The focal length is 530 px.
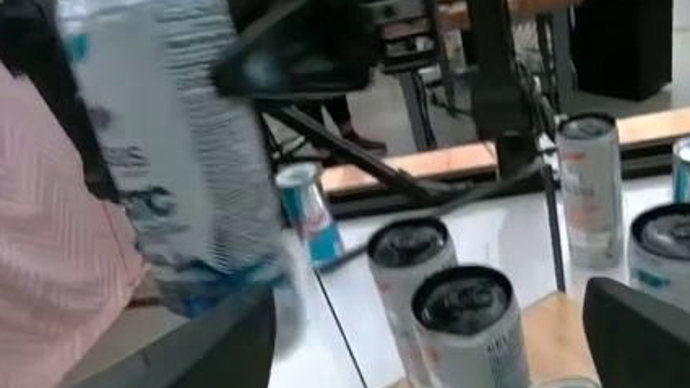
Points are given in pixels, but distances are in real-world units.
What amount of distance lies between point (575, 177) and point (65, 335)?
2.051 metres

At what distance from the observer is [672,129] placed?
0.708 meters

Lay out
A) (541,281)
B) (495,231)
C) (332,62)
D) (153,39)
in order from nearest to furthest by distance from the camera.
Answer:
(153,39)
(332,62)
(541,281)
(495,231)

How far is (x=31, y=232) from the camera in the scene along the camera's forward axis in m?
1.960

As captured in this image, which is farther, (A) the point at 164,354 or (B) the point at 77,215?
(B) the point at 77,215

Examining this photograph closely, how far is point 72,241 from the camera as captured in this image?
2.092m

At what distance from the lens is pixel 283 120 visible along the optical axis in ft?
2.312

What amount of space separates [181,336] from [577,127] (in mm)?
508

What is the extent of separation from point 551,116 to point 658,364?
614 mm

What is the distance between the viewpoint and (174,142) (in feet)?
0.588

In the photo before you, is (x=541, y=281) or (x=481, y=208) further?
(x=481, y=208)

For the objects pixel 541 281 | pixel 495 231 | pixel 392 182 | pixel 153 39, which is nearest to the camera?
pixel 153 39

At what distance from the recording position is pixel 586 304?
10.4cm

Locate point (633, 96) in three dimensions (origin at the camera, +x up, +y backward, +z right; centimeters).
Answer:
(49.4, -258.2, 146.4)

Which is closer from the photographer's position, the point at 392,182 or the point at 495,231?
the point at 495,231

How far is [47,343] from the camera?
1953mm

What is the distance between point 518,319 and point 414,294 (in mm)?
56

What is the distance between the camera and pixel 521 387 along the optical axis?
0.272 m

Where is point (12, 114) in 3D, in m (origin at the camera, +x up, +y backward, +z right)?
(0.277, -1.948, -1.168)

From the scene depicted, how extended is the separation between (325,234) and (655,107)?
97.65 inches

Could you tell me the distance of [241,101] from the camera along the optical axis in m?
0.186

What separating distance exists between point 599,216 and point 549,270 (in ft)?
0.291

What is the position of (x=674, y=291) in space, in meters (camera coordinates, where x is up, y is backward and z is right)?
(-0.049, -0.253, 0.168)
